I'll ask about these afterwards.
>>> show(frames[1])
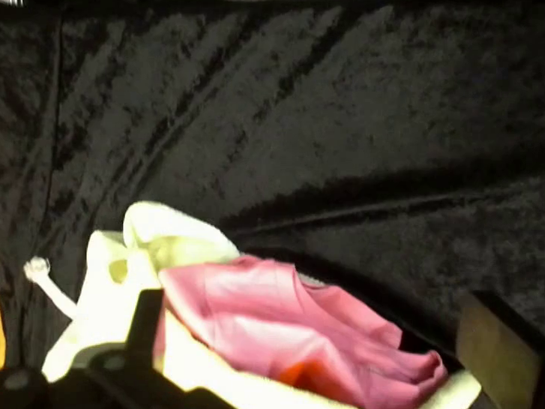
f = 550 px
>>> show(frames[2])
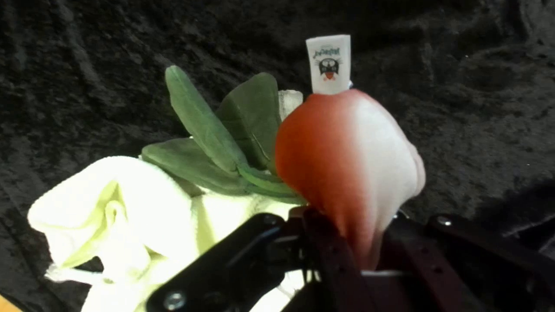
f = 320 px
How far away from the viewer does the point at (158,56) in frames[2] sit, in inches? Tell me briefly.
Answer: About 11.1in from the camera.
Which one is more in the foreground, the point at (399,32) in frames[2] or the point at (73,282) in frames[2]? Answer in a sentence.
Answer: The closer one is the point at (399,32) in frames[2].
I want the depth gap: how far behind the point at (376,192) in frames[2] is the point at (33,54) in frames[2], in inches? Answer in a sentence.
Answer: Depth difference is 6.6in.
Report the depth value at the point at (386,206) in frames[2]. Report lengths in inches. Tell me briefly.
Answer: Approximately 4.8in.
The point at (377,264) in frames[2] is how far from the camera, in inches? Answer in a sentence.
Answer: It's about 4.8in away.
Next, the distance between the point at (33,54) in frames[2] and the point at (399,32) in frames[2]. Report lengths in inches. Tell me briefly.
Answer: Around 12.8in, point to point.
